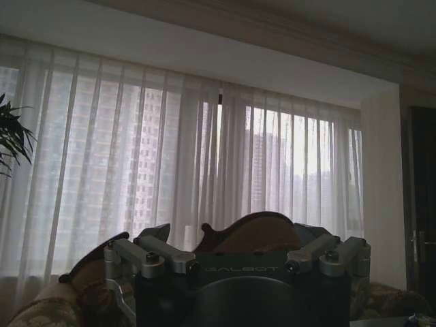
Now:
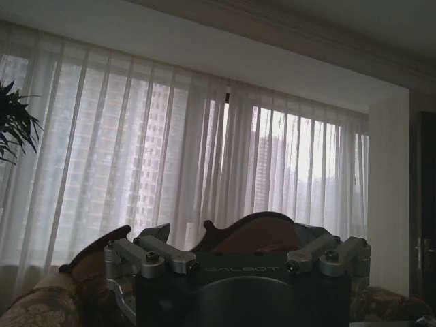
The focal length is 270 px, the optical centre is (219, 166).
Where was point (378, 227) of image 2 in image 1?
[374, 221]
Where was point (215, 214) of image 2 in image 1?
[213, 216]
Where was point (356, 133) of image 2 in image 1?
[349, 129]
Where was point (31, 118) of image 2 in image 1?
[24, 130]
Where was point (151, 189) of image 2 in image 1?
[148, 192]
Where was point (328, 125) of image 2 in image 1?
[321, 121]
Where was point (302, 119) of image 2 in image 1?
[296, 117]
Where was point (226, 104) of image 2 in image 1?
[219, 105]
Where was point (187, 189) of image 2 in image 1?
[183, 192]
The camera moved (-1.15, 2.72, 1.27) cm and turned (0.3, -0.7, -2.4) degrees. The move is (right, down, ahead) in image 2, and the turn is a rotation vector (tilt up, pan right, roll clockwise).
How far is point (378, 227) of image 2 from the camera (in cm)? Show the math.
Same point in image 1: (374, 221)
Lens distortion: small
Corrected for the turn = (374, 221) rotated by (-0.3, 0.7, 2.4) degrees = (376, 229)
Parallax in x = 376 - 378 = -2 px, too small to triangulate
Depth by eye: about 237.9 cm
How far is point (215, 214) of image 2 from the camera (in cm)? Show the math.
Same point in image 1: (213, 216)
Lens distortion: small
Corrected for the turn = (213, 216) rotated by (-0.3, 0.7, 2.4) degrees = (214, 217)
Parallax in y = 217 - 214 = 3 px, too small to triangulate
Depth by eye: about 252.3 cm
